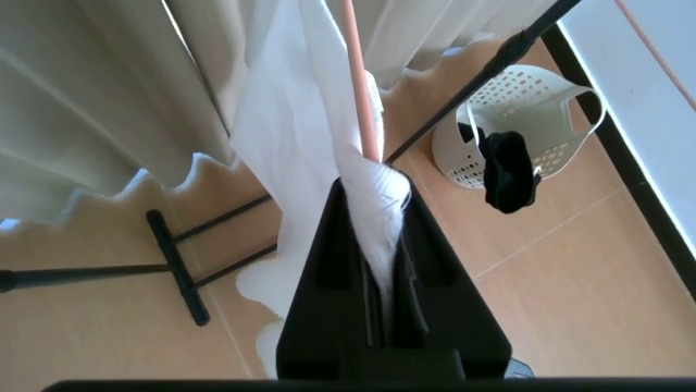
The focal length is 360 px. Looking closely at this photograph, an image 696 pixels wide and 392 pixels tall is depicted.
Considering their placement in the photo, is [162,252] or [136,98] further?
[162,252]

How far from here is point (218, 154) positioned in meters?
1.136

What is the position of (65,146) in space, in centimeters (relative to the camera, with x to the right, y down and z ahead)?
(-63.5, -11.6, 80.2)

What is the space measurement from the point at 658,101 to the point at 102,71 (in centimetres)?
169.5

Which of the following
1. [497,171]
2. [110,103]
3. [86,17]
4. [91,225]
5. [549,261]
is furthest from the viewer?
[549,261]

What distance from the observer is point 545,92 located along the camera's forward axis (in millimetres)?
1193

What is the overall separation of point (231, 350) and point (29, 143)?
2.545 feet

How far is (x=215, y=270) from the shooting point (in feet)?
3.853

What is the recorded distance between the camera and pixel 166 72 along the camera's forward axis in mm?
685

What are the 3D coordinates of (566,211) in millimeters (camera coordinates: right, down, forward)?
(885, 58, 1409)

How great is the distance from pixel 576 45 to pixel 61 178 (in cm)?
190.9

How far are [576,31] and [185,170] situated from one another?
1614mm

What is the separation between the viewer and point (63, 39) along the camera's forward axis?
21.20 inches

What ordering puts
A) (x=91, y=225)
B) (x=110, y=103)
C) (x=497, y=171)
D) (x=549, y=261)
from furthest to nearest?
(x=549, y=261) → (x=91, y=225) → (x=497, y=171) → (x=110, y=103)

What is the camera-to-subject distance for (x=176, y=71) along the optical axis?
682mm

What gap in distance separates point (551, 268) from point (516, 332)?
288 millimetres

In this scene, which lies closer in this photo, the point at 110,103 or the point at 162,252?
the point at 110,103

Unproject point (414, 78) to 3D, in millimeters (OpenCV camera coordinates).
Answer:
(283, -476, 1430)

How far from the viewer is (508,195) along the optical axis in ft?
3.332

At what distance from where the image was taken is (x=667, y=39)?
1.180m

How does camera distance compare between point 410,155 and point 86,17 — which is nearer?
point 86,17

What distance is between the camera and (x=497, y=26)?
1429mm

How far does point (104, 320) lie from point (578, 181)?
1.798 metres
